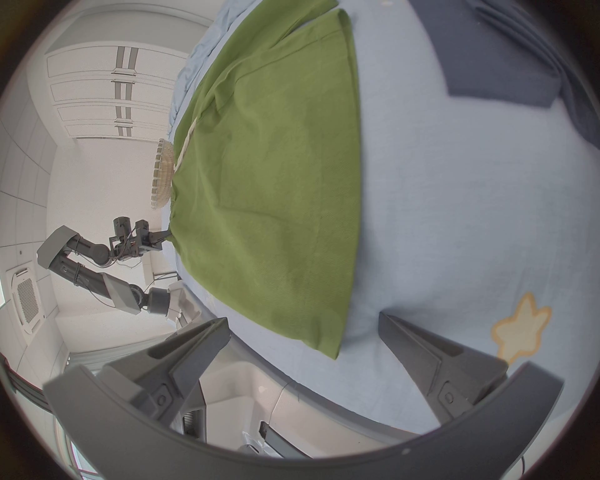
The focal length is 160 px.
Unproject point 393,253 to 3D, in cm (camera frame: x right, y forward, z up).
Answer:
(4.4, 6.9, -0.6)

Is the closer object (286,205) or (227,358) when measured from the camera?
(286,205)

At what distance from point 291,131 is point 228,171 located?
0.083 metres

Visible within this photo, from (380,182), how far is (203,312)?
1.140 feet

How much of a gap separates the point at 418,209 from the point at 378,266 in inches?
1.27

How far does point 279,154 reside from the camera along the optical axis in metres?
0.107

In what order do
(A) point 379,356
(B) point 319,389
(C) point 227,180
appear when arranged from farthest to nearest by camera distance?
(C) point 227,180 → (B) point 319,389 → (A) point 379,356

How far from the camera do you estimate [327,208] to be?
8.9 cm

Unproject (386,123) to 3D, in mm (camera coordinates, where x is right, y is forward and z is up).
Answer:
(44, 64, 59)

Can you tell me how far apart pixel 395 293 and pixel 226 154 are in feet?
0.638

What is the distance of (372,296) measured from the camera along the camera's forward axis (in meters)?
0.077

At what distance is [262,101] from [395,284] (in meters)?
0.170

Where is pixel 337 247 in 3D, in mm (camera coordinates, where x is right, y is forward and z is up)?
(21, 89, -4)

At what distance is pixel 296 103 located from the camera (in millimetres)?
94

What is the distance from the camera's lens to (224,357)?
176mm

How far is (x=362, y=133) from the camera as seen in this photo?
0.074m

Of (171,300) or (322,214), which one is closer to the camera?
(322,214)

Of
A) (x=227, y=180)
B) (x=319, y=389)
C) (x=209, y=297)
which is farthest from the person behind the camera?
(x=209, y=297)

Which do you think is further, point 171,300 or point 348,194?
point 171,300

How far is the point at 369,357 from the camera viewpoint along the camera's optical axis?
82 millimetres

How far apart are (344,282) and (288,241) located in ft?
0.141

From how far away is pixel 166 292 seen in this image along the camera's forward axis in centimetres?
38.8

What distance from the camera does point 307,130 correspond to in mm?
92
